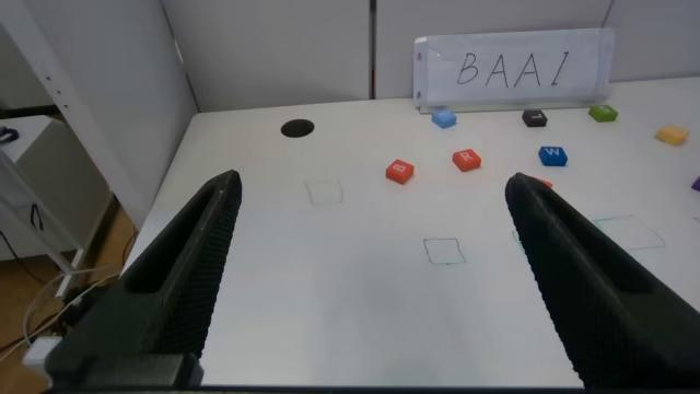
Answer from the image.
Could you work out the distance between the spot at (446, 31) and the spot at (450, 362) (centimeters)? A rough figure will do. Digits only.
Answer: 53
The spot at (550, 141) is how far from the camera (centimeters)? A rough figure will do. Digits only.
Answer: 56
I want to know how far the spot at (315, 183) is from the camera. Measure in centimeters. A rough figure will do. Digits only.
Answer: 52
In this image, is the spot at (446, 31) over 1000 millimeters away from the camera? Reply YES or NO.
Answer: NO
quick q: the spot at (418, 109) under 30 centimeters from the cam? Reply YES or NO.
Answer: NO
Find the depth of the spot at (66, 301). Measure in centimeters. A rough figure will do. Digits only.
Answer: 118
